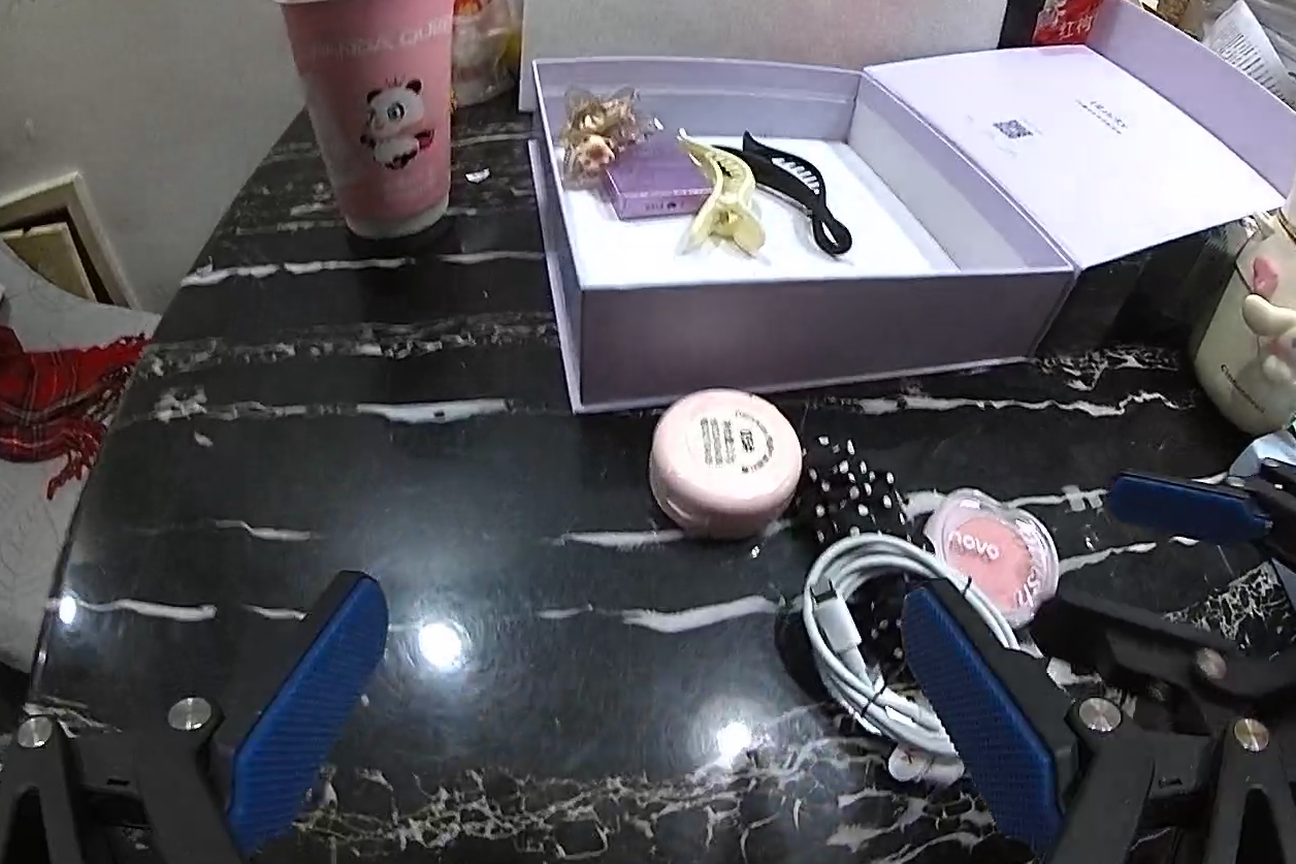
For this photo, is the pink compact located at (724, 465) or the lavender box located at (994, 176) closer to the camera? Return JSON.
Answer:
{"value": "pink compact"}
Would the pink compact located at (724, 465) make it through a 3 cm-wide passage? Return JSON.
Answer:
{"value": false}
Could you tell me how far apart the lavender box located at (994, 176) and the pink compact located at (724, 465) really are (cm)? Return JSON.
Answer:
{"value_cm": 22.3}
